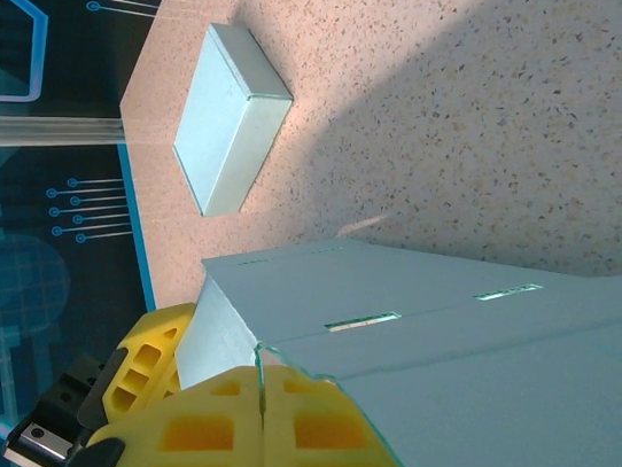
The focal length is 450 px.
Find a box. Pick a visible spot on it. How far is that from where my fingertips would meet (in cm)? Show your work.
Where the fingertips would meet: pixel (263, 388), depth ≈ 9.3 cm
Box: pixel (238, 102), depth ≈ 36.7 cm
Ahead = object depth - fingertip depth = 36.7 - 9.3 = 27.4 cm
Right of the fingertips ≈ -1.6 cm
Down from the fingertips ≈ -13.2 cm
Total distance = sqrt(ahead^2 + right^2 + down^2) = sqrt(27.4^2 + (-1.6)^2 + (-13.2)^2) = 30.5 cm
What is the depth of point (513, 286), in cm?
17.7
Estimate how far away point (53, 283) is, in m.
0.787
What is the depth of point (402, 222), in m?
0.286
